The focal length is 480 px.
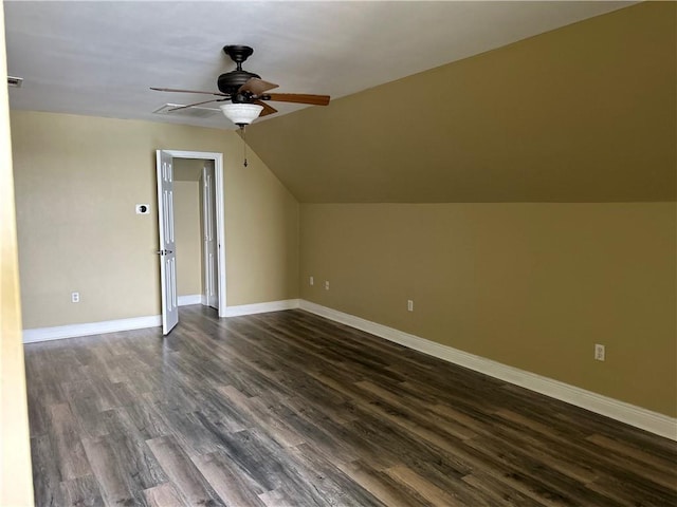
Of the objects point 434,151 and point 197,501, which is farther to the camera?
point 434,151

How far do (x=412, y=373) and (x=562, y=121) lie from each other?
2.41m

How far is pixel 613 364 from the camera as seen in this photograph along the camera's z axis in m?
3.39

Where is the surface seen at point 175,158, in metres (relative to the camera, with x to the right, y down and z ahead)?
(-2.30, -1.33, 6.70)

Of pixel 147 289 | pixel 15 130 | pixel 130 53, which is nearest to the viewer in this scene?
pixel 130 53

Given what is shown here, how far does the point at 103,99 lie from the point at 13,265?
158 inches

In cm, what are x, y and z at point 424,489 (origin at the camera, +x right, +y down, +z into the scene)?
(46, 125, 253)

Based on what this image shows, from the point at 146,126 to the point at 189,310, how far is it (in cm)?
261

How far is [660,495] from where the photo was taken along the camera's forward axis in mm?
2484

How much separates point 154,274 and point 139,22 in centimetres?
379

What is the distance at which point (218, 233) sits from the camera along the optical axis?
6.31 m

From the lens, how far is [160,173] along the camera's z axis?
17.8ft

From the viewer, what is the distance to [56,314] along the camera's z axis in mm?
5301

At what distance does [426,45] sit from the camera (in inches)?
114

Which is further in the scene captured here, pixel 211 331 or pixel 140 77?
pixel 211 331

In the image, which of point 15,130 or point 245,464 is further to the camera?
point 15,130

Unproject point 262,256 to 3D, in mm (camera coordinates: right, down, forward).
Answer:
(-1056, 37, 6645)

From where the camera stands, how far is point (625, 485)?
2578mm

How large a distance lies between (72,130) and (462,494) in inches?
205

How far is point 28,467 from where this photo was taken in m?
1.11

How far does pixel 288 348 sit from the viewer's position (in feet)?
16.5

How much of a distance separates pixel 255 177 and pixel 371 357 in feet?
10.1

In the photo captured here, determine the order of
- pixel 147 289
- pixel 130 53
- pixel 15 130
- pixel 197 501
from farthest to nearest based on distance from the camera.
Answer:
pixel 147 289, pixel 15 130, pixel 130 53, pixel 197 501
